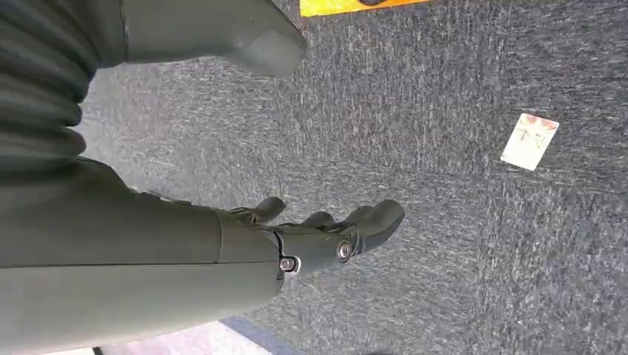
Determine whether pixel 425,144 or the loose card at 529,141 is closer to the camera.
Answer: the loose card at 529,141
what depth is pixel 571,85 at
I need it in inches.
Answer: 18.8 inches
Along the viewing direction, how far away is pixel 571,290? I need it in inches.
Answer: 22.5 inches
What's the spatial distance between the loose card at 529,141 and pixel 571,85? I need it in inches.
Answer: 3.9 inches
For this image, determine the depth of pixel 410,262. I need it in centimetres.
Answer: 74.4 centimetres
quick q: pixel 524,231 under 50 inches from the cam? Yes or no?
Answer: yes
